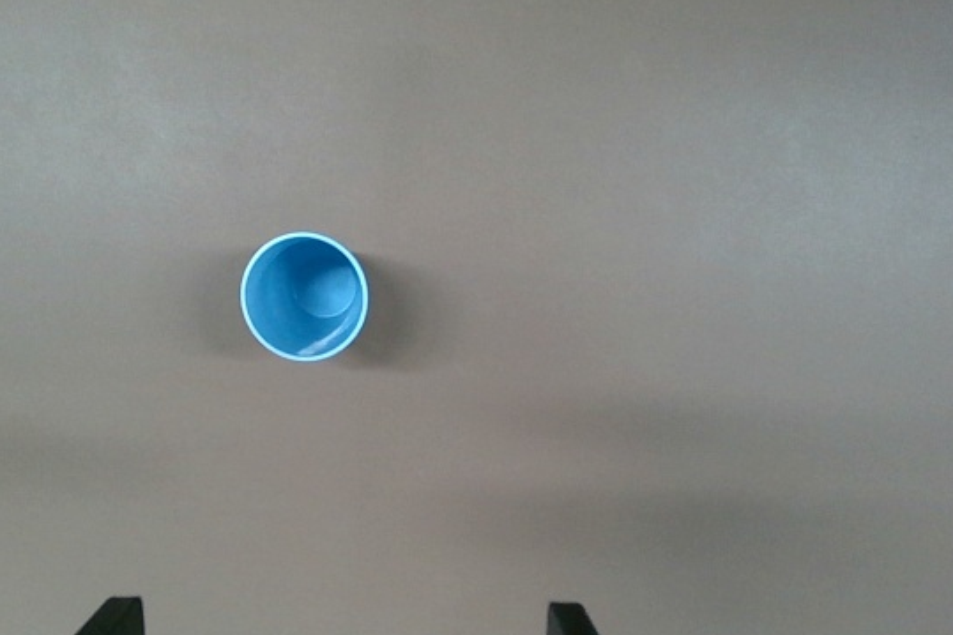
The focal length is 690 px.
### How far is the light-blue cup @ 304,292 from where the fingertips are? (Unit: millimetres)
Approximately 377mm.

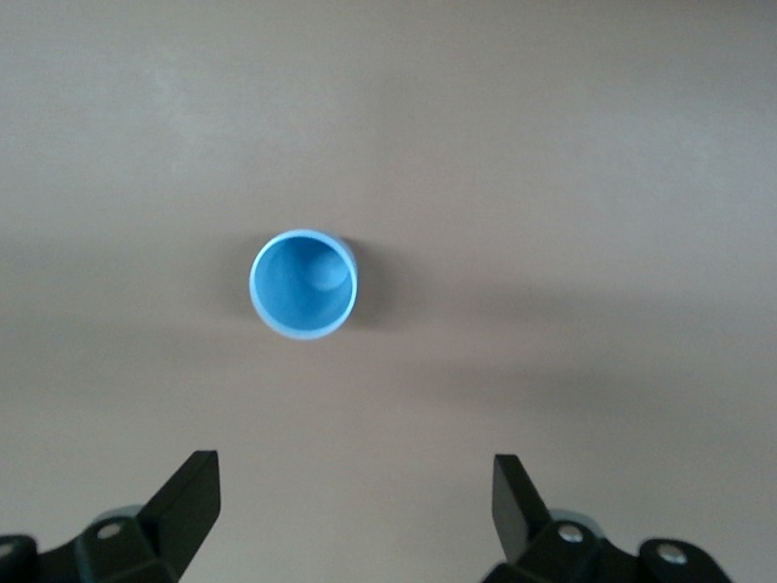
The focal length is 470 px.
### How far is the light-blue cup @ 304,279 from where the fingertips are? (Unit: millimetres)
Approximately 298mm.

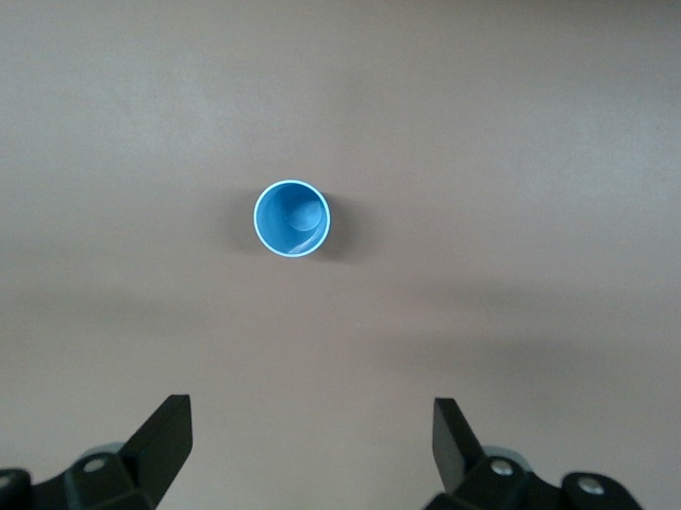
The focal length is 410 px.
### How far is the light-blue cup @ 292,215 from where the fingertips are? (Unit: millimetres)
Approximately 377mm.

